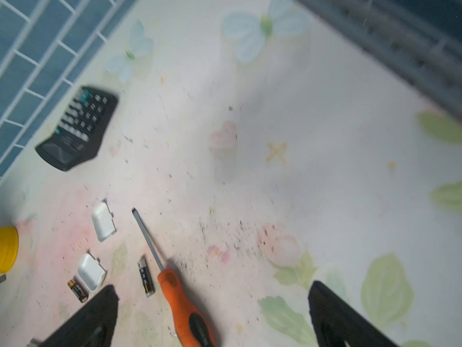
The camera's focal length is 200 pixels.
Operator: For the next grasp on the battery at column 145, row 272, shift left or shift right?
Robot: In this image, the battery at column 145, row 272 sits on the gripper's left.
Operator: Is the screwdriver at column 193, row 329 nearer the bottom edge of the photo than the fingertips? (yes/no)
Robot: Yes.
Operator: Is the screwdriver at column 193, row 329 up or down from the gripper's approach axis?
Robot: In the gripper's frame, pointing straight at the screwdriver at column 193, row 329 requires the gripper to move down.
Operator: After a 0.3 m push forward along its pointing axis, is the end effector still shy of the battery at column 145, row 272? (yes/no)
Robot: no
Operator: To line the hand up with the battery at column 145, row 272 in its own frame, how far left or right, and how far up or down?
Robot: To line the gripper up with the battery at column 145, row 272 in its own frame, it should move 0.083 m left and 0.126 m down.
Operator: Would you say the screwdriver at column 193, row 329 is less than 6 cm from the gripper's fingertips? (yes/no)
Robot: no
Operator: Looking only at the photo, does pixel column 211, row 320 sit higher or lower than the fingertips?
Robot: In the photo, pixel column 211, row 320 appears lower than the fingertips.
